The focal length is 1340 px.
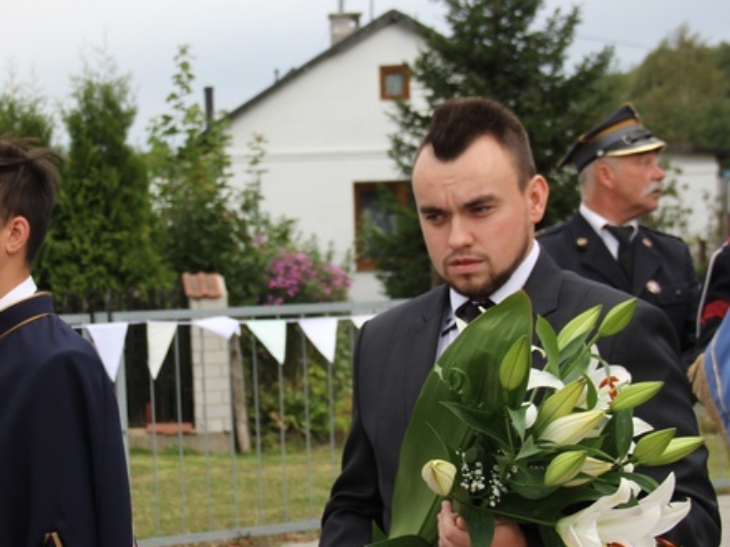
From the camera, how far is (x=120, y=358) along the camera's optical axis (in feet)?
26.9

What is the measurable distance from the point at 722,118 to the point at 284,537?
55626 mm

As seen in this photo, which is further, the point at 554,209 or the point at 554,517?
the point at 554,209

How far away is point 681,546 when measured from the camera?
8.56 feet

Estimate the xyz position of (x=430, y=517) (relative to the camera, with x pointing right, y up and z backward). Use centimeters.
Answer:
(12, -44, -242)

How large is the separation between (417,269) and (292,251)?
6.85 ft

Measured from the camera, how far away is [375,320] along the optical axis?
304cm

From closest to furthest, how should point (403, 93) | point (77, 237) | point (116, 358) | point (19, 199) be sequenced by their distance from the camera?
1. point (19, 199)
2. point (116, 358)
3. point (77, 237)
4. point (403, 93)

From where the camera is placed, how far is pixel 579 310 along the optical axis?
2.76 meters

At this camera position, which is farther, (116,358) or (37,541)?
(116,358)

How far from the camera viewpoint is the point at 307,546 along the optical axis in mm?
9189

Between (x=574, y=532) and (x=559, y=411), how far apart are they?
211mm

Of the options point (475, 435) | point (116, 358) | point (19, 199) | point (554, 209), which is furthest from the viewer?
point (554, 209)

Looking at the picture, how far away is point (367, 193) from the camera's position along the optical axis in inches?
1311

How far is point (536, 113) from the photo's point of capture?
58.9 ft

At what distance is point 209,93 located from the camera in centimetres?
4263

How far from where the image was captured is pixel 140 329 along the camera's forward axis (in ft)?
39.5

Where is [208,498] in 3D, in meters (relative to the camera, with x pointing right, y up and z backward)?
(-1.08, -1.55, -9.14)

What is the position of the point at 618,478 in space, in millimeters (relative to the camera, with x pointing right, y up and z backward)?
(423, -344, -2266)

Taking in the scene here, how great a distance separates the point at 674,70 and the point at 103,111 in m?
60.3

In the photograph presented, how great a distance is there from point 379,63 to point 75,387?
3091cm

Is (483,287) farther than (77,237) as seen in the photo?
No

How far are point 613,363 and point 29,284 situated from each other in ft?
5.35
